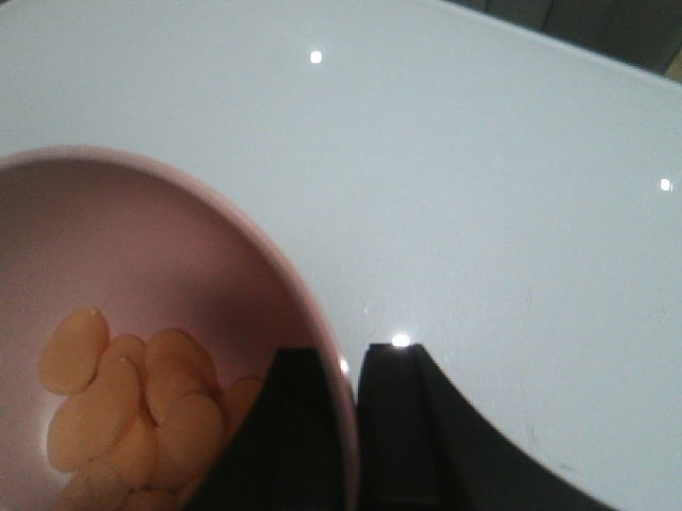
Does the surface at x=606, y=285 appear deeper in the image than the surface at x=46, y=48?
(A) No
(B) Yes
A
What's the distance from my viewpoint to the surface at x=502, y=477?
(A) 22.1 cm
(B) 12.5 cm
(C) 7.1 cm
C
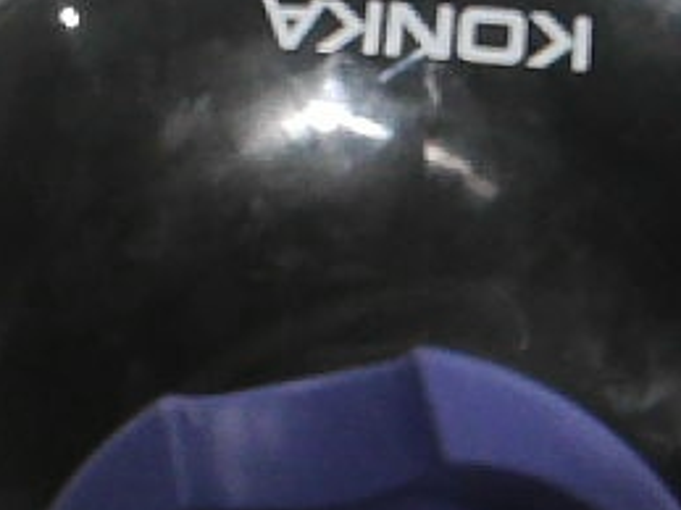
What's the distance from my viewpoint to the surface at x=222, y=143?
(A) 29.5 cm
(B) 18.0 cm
B
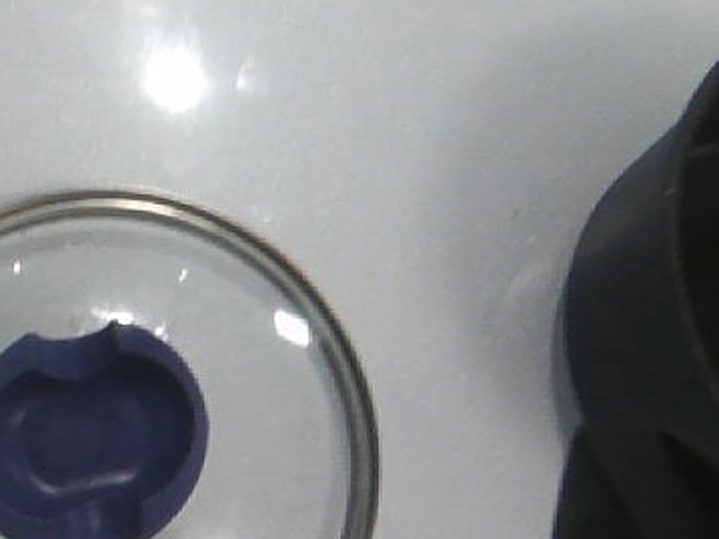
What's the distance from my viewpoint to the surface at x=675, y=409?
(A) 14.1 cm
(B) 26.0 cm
B
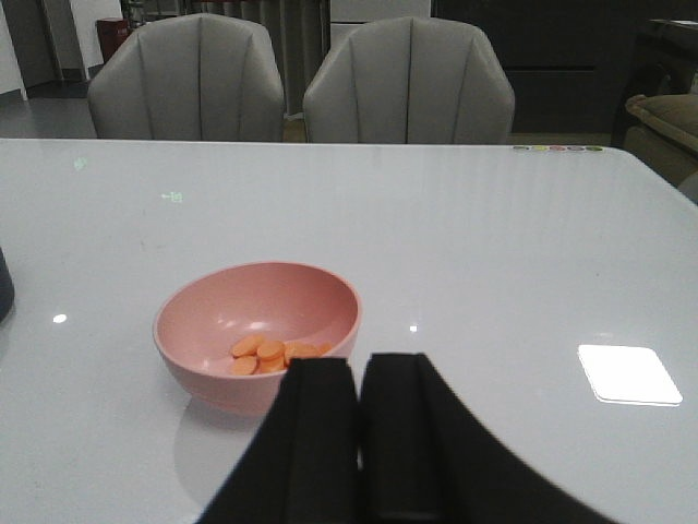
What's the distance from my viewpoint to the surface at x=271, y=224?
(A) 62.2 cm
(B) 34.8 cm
A
